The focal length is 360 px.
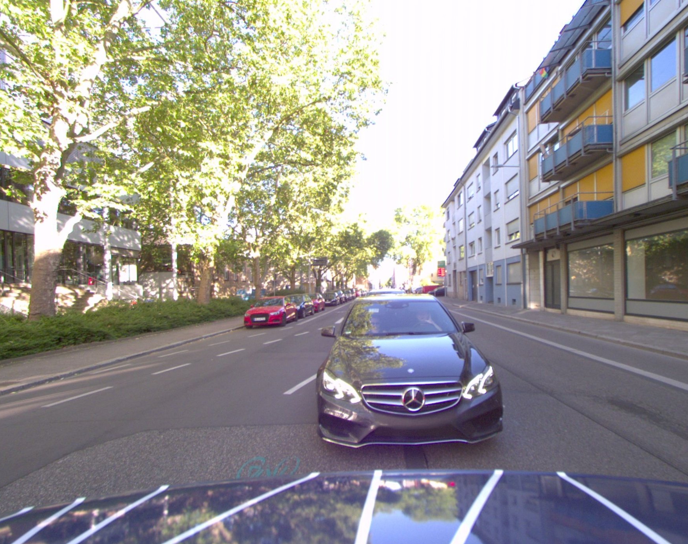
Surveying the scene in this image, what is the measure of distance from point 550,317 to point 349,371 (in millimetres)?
15542

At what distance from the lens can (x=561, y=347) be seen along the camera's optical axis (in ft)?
29.9

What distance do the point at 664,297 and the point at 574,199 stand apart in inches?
254

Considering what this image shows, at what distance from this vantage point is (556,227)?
14.1 metres

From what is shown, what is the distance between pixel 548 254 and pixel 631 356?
1124cm

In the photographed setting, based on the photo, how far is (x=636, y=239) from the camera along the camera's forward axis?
37.0ft

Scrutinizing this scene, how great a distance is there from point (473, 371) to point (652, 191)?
1188cm

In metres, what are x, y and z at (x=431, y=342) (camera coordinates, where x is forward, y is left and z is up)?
(4.42, -1.15, -0.91)

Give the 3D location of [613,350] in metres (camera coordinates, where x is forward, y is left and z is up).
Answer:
(8.57, -7.14, -2.05)

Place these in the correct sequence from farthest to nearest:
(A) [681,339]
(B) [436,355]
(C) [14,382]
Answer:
(A) [681,339], (C) [14,382], (B) [436,355]

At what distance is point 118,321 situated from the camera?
13.4 m

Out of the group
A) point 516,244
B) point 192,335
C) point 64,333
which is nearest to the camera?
point 64,333

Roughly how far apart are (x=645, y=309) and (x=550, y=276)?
6731 mm

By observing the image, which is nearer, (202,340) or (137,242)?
(202,340)

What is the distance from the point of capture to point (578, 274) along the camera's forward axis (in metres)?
15.7

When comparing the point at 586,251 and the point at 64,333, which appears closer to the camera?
the point at 64,333

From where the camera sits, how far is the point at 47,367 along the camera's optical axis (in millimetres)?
9151

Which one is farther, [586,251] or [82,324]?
[586,251]

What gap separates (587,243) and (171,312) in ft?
58.9

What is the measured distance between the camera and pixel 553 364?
7.23m

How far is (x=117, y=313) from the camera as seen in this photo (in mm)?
14317

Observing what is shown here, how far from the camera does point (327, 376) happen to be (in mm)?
3527

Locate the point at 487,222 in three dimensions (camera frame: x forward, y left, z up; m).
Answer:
(28.40, -11.99, 4.02)
